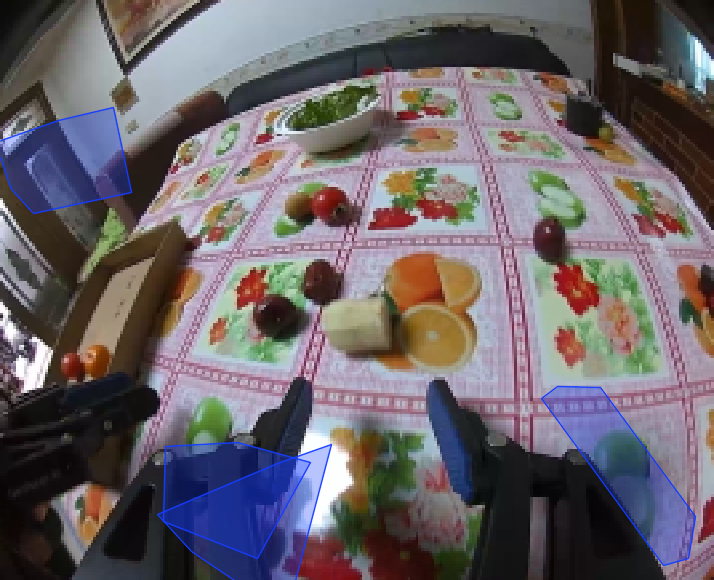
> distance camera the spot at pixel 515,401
123 mm
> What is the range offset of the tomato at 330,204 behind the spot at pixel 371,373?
79 mm
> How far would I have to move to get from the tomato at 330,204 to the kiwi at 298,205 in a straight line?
40 mm
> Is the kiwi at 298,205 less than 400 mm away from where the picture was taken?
yes
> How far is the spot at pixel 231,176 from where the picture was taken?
405 mm
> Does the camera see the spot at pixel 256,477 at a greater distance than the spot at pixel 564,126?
no
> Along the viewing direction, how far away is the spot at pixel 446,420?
88 mm
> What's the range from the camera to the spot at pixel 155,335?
231 mm
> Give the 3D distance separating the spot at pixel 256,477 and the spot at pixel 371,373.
102 mm
